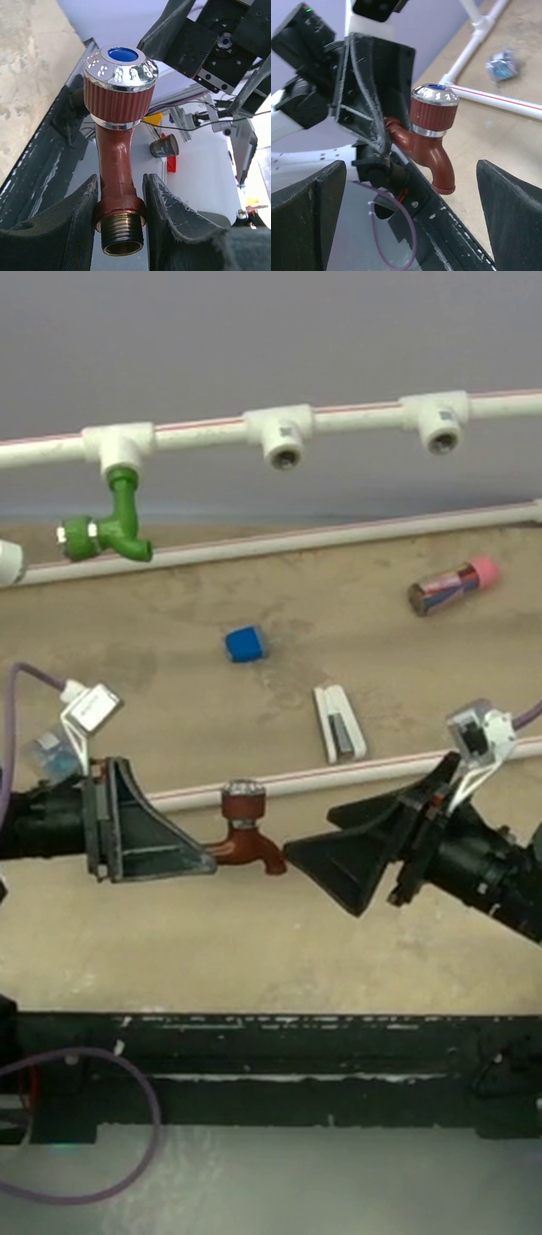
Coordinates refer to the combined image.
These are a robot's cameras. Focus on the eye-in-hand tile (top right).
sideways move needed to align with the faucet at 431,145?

0.016 m to the right.

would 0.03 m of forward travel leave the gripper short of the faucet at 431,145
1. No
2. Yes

2

